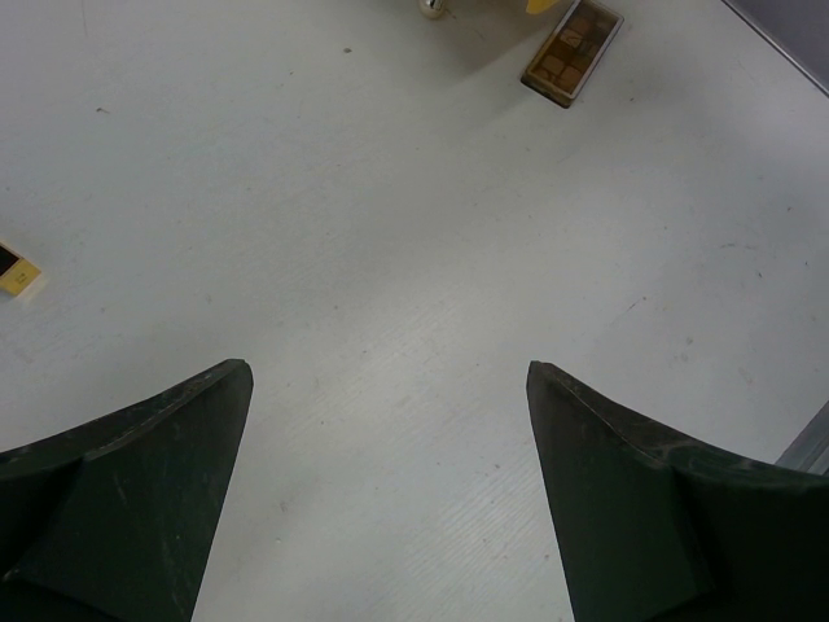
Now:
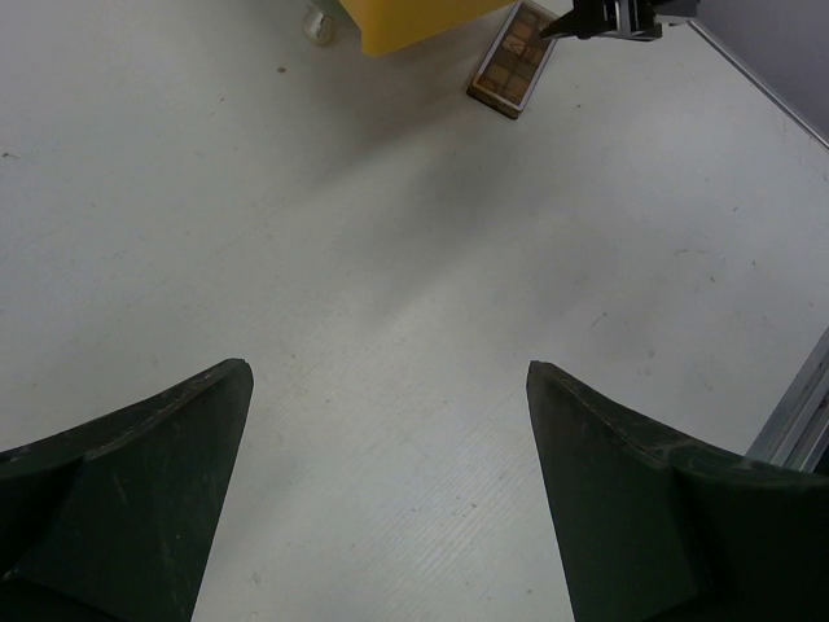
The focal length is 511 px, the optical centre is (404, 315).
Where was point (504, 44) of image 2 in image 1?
[561, 37]
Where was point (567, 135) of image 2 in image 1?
[618, 126]
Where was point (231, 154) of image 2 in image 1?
[295, 122]
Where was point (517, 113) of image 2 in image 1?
[569, 101]
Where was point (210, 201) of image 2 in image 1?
[272, 162]
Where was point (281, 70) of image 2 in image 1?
[347, 50]
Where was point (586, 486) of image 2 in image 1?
on the gripper
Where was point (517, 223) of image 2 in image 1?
[562, 205]
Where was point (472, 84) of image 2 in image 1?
[526, 73]
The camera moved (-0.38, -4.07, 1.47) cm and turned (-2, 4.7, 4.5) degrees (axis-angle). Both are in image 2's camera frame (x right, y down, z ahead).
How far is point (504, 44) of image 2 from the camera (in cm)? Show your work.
In image 1: (561, 37)
Lens distortion: small
Corrected for the turn = (561, 37) rotated by (2, -4.7, -4.5) degrees = (496, 9)
Parallax in y = 9 - 44 = -35 px
Pixels from centre = 9 - 315 = -306 px
Depth = (focal length * move down - pixels from centre * move ahead) / parallax = (511 * (-4.07) - (-306) * 1.47) / (-35) = (-2079.77 - (-449.82)) / (-35) = -1629.95 / (-35) = 46.6 cm
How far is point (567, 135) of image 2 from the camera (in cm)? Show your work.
In image 1: (618, 126)
Lens distortion: small
Corrected for the turn = (618, 126) rotated by (2, -4.7, -4.5) degrees = (557, 97)
Parallax in y = 97 - 135 = -38 px
Pixels from centre = 97 - 315 = -218 px
Depth = (focal length * move down - pixels from centre * move ahead) / parallax = (511 * (-4.07) - (-218) * 1.47) / (-38) = (-2079.77 - (-320.46)) / (-38) = -1759.31 / (-38) = 46.3 cm
